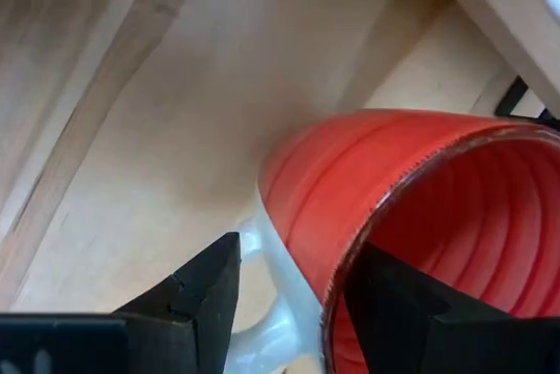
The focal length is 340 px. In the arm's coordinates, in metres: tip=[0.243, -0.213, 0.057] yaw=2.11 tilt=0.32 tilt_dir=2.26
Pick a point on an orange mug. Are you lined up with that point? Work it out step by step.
Orange mug: at (453, 187)
Spot straight below the gripper: (243, 190)
Offset right in the picture ≈ 0.066 m
Offset up in the picture ≈ 0.014 m
Picture right, in the arm's axes = (cos(yaw), sin(yaw)) = (cos(2.11), sin(2.11)) = (-0.513, 0.858)
Picture up, in the arm's axes = (-sin(yaw), cos(yaw)) = (-0.858, -0.513)
Move = offset right · picture right + offset up · picture up = 0.066 · (-0.513, 0.858) + 0.014 · (-0.858, -0.513) = (-0.046, 0.049) m
Target = tip + move = (0.243, -0.213) + (-0.046, 0.049) = (0.197, -0.164) m
Distance to move = √((-0.046)² + 0.049²) = 0.067 m
Lined up (within 0.02 m)? 0.067 ≥ 0.02, so no
